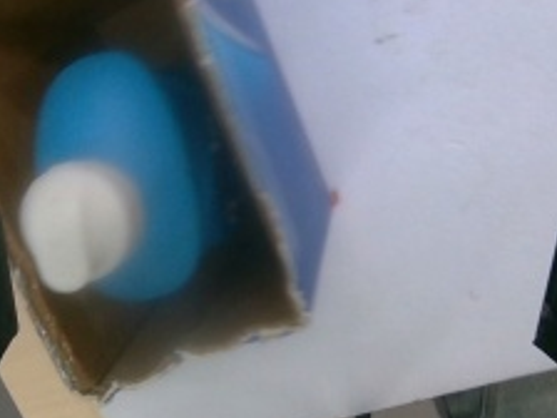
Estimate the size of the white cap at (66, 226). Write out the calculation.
Actual span ≈ 3.2 cm
Edges: (28, 246), (135, 193)
Span in pixels = √((135 − 28)² + (246 − 193)²) = 119 px
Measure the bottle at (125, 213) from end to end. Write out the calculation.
Actual span ≈ 7.6 cm
Edges: (115, 296), (144, 67)
Span in pixels = √((144 − 115)² + (296 − 67)²) = 231 px
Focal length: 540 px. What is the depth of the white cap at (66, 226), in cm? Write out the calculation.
Depth = focal length × actual span / span in pixels = 540 × 3.2 / 119 = 14.5 cm
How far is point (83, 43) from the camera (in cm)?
30.2
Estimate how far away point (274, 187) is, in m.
0.178
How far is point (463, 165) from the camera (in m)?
0.305
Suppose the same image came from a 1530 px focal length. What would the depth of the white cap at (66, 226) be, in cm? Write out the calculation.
Depth = focal length × actual span / span in pixels = 1530 × 3.2 / 119 = 41.1 cm
